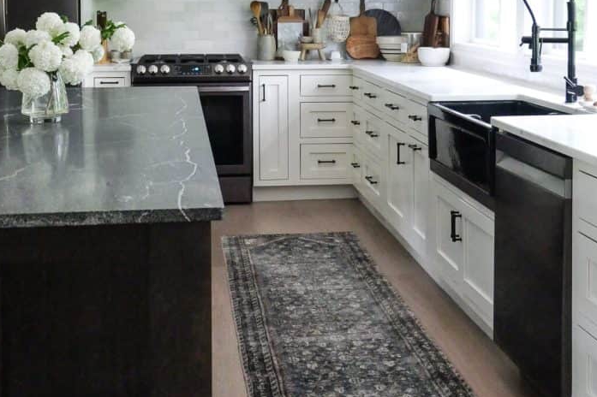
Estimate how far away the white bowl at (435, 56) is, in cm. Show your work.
Edges: (417, 56), (450, 56)
Physical size ~ 22.0 cm
Size in the image = 450 - 417 = 33 px
Focal length ~ 850 px
Depth = focal length * physical size / size in the image = 850 * 22.0 / 33 = 566.7 cm
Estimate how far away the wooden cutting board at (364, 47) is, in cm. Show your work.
Edges: (345, 47), (378, 48)
Physical size ~ 24.9 cm
Size in the image = sqrt((378 - 345)**2 + (48 - 47)**2) = 33 px
Depth = focal length * physical size / size in the image = 850 * 24.9 / 33 = 641.4 cm
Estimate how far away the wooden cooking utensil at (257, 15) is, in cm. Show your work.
Edges: (256, 0), (258, 34)
Physical size ~ 24.9 cm
Size in the image = sqrt((258 - 256)**2 + (34 - 0)**2) = 34 px
Depth = focal length * physical size / size in the image = 850 * 24.9 / 34 = 622.5 cm
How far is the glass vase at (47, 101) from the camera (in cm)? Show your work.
Edges: (53, 74), (53, 121)
Physical size ~ 16.5 cm
Size in the image = 121 - 74 = 47 px
Depth = focal length * physical size / size in the image = 850 * 16.5 / 47 = 298.4 cm
